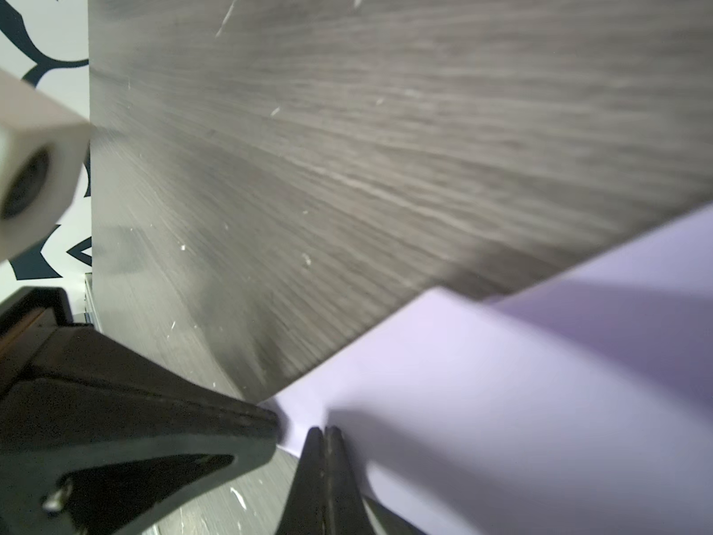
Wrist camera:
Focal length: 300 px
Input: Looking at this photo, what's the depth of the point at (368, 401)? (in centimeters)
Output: The camera is 8.5 cm from the point at (368, 401).
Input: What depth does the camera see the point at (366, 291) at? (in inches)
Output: The point at (366, 291) sits about 3.4 in away.
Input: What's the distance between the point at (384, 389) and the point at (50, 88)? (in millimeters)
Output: approx 636 mm
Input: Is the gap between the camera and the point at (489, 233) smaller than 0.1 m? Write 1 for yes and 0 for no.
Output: 1
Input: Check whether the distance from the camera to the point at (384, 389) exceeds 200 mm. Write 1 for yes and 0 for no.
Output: 0
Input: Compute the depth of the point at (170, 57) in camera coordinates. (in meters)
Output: Close to 0.176 m.
